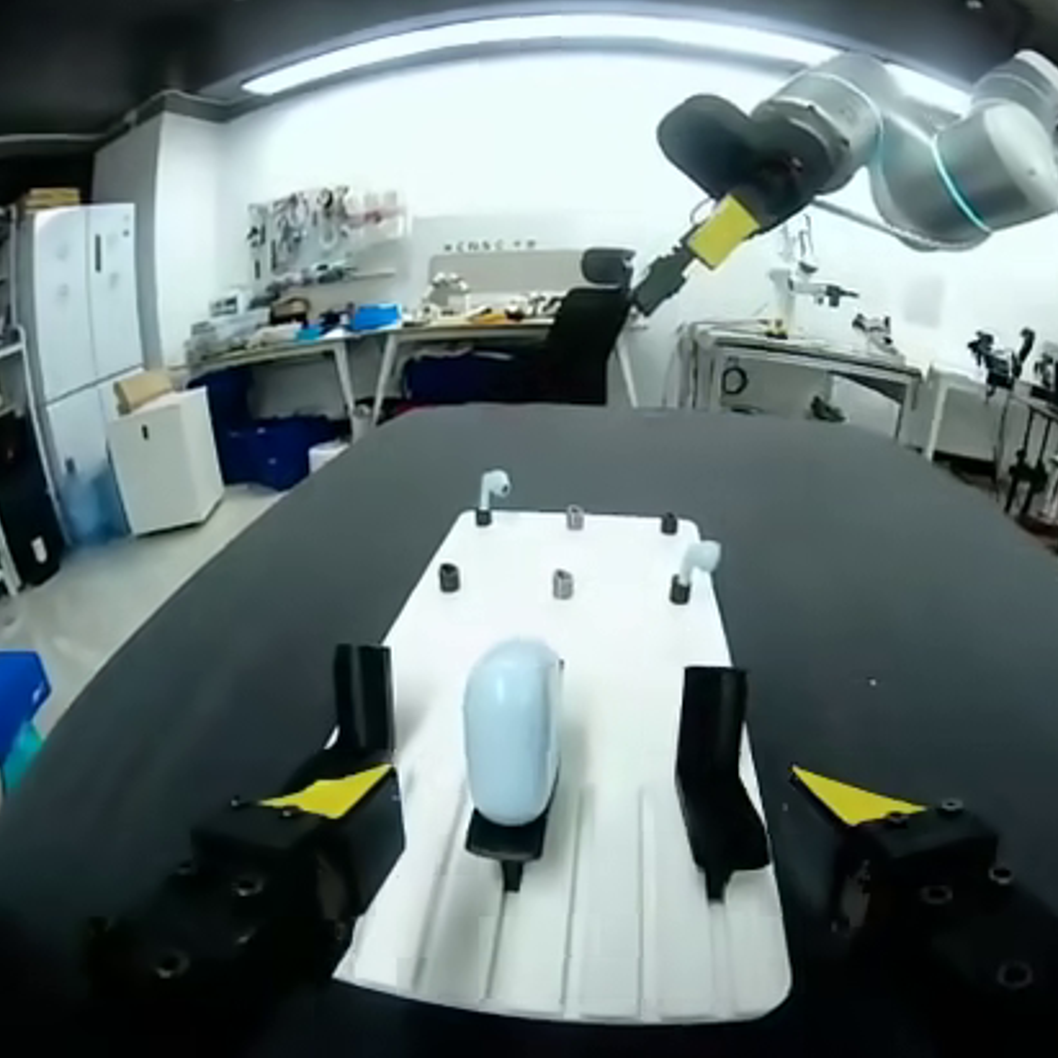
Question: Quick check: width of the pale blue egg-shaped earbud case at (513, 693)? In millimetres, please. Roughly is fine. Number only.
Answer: 24

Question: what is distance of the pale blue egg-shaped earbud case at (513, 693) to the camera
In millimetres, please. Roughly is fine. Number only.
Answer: 136

